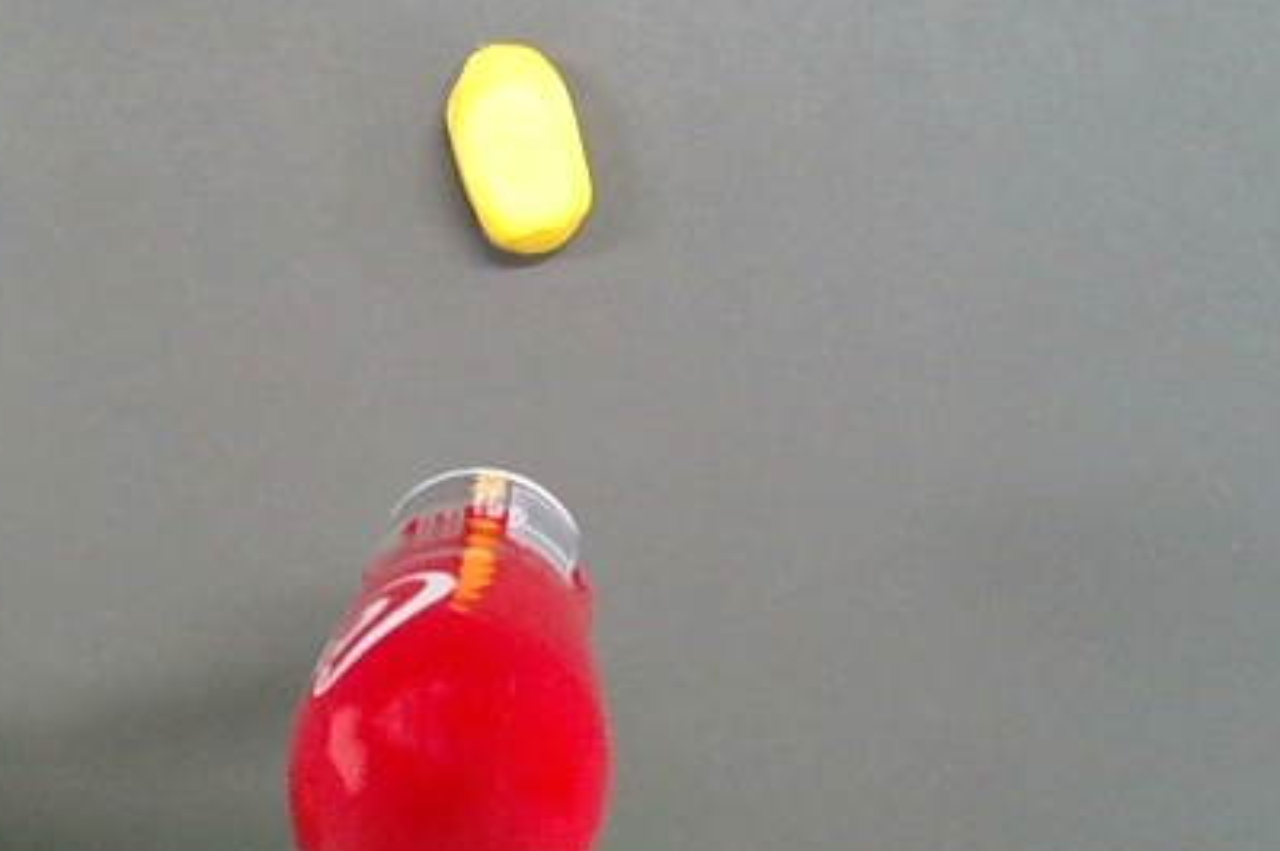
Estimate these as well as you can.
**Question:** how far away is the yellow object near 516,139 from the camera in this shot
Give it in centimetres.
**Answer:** It's roughly 48.1cm from the lens.

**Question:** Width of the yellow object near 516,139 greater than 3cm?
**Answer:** yes

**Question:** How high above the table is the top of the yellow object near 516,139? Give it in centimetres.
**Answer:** It reaches 4.1cm.

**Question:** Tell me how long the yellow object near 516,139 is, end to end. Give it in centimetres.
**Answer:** My estimate is 8.1cm.

